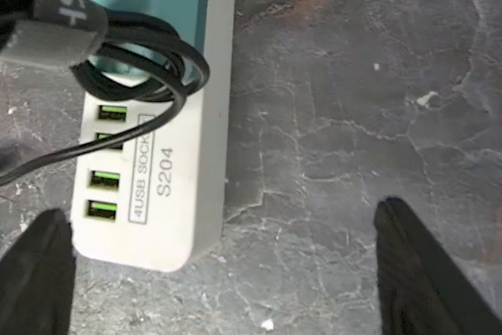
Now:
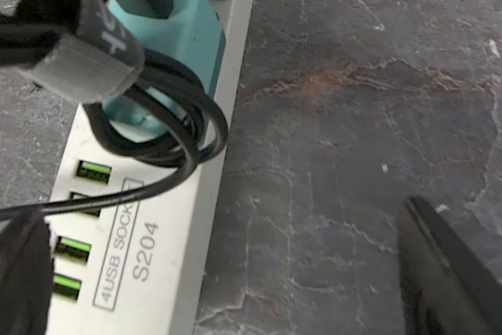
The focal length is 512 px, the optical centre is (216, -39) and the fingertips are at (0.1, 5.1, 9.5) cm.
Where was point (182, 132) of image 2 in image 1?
[164, 74]
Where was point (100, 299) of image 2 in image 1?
[134, 216]
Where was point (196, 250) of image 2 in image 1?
[211, 164]
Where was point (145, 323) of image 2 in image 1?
[174, 229]
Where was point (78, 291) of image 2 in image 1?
[115, 212]
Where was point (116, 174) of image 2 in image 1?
[131, 111]
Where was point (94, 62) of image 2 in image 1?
[57, 37]
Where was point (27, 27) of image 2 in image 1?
out of view
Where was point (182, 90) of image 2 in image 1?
[154, 40]
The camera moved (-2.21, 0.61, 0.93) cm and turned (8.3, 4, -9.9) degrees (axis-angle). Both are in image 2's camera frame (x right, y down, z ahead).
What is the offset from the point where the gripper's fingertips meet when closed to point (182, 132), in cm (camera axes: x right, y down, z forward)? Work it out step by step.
In image 1: (164, 74)
Lens distortion: small
Without the rotation = (164, 74) rotated by (-8.3, -4, 9.9) degrees = (98, 142)
Disparity in x = 98 - 182 = -84 px
Pixels from centre = 98 - 216 = -118 px
Depth = (focal length × move right - pixels from centre × move ahead) / disparity = (512 × (-2.21) - (-118) × 0.93) / (-84) = (-1131.52 - (-109.74)) / (-84) = -1021.78 / (-84) = 12.2 cm
Right of the camera ≈ -0.8 cm
Down from the camera ≈ 3.8 cm
Offset = (right, down, depth) - fingertips = (-0.8, 3.8, 12.2) - (0.1, 5.1, 9.5) = (-0.9, -1.3, 2.7) cm
Is that point where the fingertips would close? no
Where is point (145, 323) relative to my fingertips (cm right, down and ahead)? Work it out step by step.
In image 1: (174, 229)
Lens distortion: small
Without the rotation = (174, 229) rotated by (-8.3, -4, 9.9) degrees = (75, 320)
Disparity in x = 75 - 145 = -70 px
Pixels from centre = 75 - 216 = -141 px
Depth = (focal length × move right - pixels from centre × move ahead) / disparity = (512 × (-2.21) - (-141) × 0.93) / (-70) = (-1131.52 - (-131.13)) / (-70) = -1000.39 / (-70) = 14.3 cm
Right of the camera ≈ -2.0 cm
Down from the camera ≈ 9.4 cm
Offset = (right, down, depth) - fingertips = (-2.0, 9.4, 14.3) - (0.1, 5.1, 9.5) = (-2.1, 4.3, 4.8) cm
Is that point where the fingertips would close? no
